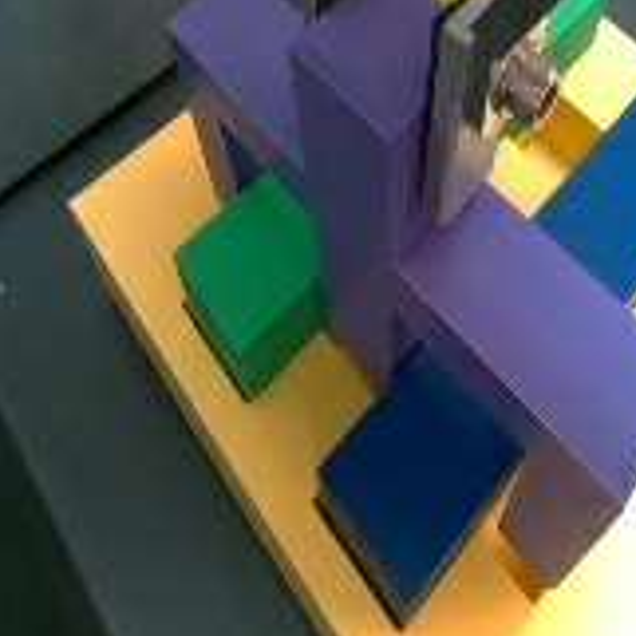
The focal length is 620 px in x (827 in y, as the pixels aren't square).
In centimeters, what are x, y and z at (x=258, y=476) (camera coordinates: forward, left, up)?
(20.3, 1.9, -3.8)

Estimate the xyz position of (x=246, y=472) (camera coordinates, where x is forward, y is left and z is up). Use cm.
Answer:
(20.4, 2.3, -3.7)

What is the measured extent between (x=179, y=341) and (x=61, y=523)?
82mm

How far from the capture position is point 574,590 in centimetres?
18.6

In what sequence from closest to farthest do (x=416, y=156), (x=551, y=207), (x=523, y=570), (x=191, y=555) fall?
(x=416, y=156) → (x=551, y=207) → (x=523, y=570) → (x=191, y=555)

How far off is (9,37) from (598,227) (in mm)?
275

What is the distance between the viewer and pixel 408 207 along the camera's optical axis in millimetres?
138

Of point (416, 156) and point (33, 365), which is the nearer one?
point (416, 156)

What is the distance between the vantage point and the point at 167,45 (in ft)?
1.099

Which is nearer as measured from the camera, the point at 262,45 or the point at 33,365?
the point at 262,45

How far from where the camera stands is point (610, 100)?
0.847 ft

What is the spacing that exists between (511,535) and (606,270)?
70mm

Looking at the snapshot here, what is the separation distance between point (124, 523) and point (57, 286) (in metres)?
0.095

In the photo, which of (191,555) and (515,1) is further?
(191,555)

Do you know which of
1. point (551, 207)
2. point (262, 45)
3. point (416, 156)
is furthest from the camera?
point (551, 207)

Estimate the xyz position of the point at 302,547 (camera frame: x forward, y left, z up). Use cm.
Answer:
(19.5, 0.5, -5.2)

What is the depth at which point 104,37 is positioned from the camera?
320 mm

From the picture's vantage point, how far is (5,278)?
298 mm

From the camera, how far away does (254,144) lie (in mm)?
179

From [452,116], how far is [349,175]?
0.030 meters

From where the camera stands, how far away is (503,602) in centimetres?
18.6

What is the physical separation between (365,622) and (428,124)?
4.52 inches

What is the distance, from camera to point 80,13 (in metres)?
0.313
